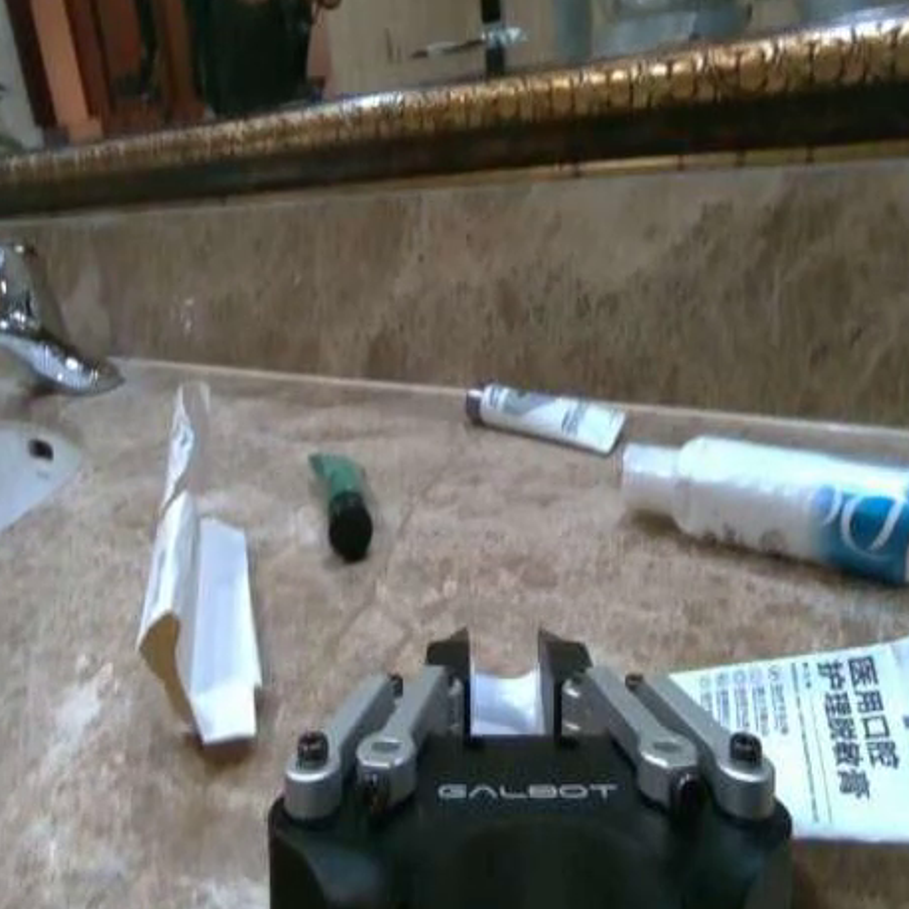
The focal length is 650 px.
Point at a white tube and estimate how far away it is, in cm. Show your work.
Pixel: (574, 421)
Opposite edges: (467, 396), (619, 434)
Apparent size = √((619 − 467)² + (434 − 396)²) = 157 px
Actual size ≈ 11.0 cm
Depth = focal length × actual size ÷ apparent size = 650 × 11.0 ÷ 157 = 45.5 cm
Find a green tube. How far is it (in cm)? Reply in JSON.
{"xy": [340, 475], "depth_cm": 37.2}
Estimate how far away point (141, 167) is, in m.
0.612
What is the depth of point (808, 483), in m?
0.286
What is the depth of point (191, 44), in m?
1.478
